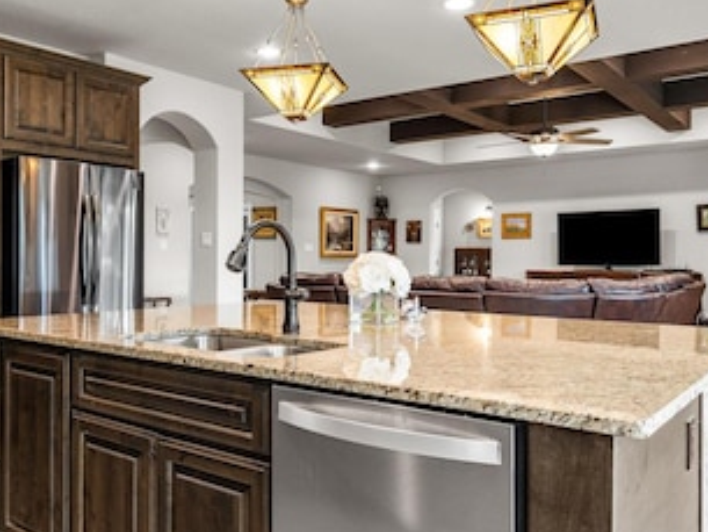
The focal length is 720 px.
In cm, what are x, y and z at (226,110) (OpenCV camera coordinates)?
(-111, -133, 607)

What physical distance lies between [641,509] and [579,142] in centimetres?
751

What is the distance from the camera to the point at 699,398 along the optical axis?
1.87 m

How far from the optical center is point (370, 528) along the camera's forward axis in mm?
1490

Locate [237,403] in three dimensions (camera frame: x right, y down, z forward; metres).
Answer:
(-0.28, 0.33, 1.72)

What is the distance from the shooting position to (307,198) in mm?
10583

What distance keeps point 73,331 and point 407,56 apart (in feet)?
12.4

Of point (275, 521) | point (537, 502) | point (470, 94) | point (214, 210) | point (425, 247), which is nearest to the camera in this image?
point (537, 502)

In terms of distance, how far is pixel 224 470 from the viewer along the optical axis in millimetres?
1752

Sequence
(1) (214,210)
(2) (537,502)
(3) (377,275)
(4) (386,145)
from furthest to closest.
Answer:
(4) (386,145) → (1) (214,210) → (3) (377,275) → (2) (537,502)

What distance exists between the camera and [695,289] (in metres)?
7.48

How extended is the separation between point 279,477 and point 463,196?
41.5 feet

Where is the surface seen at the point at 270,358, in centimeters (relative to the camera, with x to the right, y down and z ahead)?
(-21, 23, 178)

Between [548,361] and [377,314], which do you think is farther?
[377,314]

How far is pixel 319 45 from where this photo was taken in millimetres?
5033

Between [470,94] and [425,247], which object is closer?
[470,94]

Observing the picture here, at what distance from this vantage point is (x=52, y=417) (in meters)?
2.23

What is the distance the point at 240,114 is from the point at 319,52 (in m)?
1.33

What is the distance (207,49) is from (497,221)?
710 cm

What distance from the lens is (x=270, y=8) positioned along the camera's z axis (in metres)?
4.24

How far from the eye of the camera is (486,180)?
11363 millimetres

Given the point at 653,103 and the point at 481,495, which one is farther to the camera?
the point at 653,103

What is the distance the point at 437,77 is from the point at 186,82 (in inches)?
81.3
